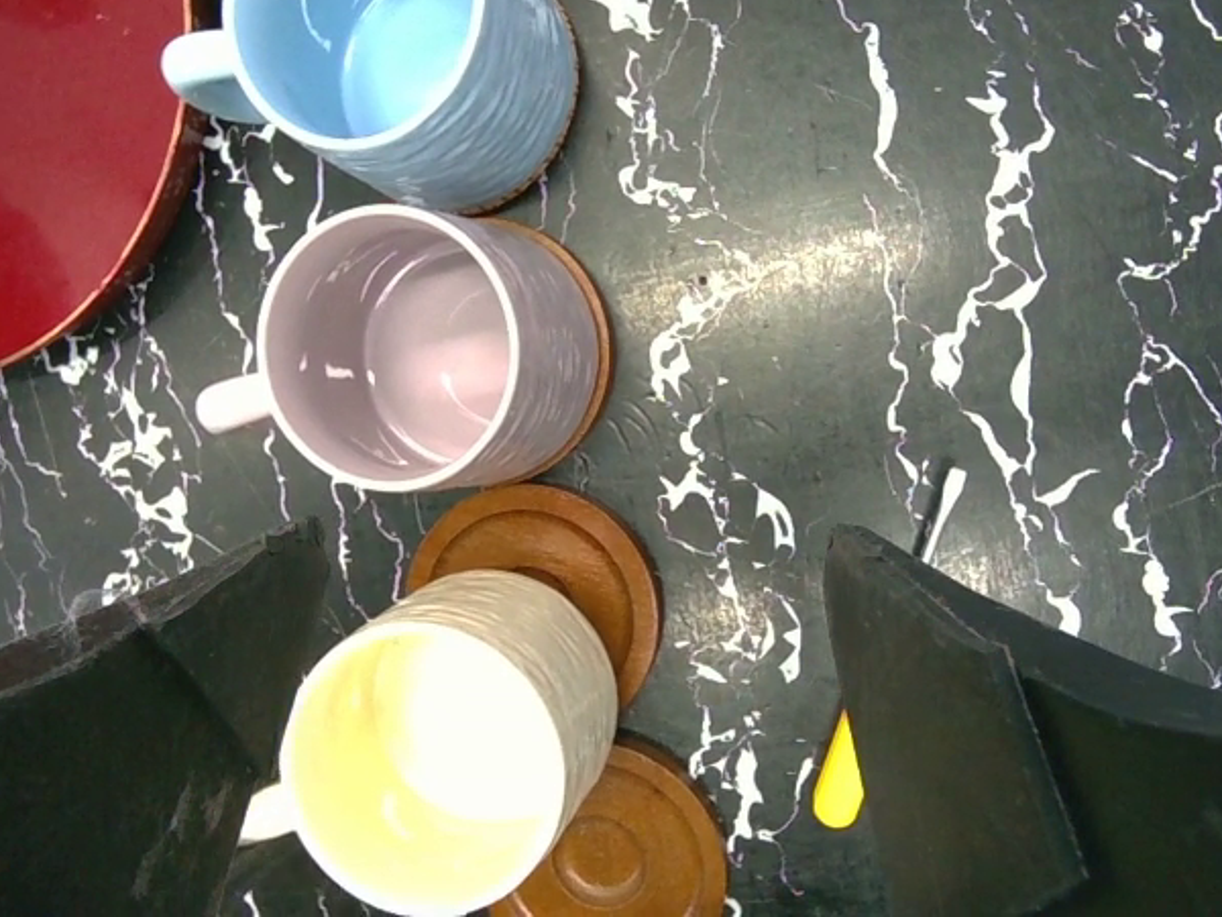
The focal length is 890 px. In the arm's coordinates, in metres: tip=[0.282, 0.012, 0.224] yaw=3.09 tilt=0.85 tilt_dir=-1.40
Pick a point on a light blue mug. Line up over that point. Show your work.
Light blue mug: pixel (394, 49)
Where the gripper would land: (717, 456)
Error right in the picture ~ -0.118 m
Error up in the picture ~ 0.158 m
Picture right, in the arm's axes = (cos(yaw), sin(yaw)) = (cos(3.09), sin(3.09)) = (-0.999, 0.052)
Picture up, in the arm's axes = (-sin(yaw), cos(yaw)) = (-0.052, -0.999)
Move = error right * picture right + error up * picture up = -0.118 * (-0.999, 0.052) + 0.158 * (-0.052, -0.999) = (0.110, -0.164) m
Goal = tip + move = (0.282, 0.012) + (0.110, -0.164) = (0.392, -0.152) m
Distance to move = sqrt(0.110**2 + (-0.164)**2) = 0.197 m
Lined up to begin with (within 0.02 m)? 0.197 >= 0.02, so no
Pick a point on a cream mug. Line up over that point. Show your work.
Cream mug: pixel (449, 734)
Where the gripper would land: (717, 456)
Error right in the picture ~ -0.081 m
Error up in the picture ~ -0.090 m
Picture right, in the arm's axes = (cos(yaw), sin(yaw)) = (cos(3.09), sin(3.09)) = (-0.999, 0.052)
Picture up, in the arm's axes = (-sin(yaw), cos(yaw)) = (-0.052, -0.999)
Move = error right * picture right + error up * picture up = -0.081 * (-0.999, 0.052) + (-0.090) * (-0.052, -0.999) = (0.086, 0.086) m
Goal = tip + move = (0.282, 0.012) + (0.086, 0.086) = (0.368, 0.098) m
Distance to move = sqrt(0.086**2 + 0.086**2) = 0.122 m
Lined up to begin with (within 0.02 m)? 0.122 >= 0.02, so no
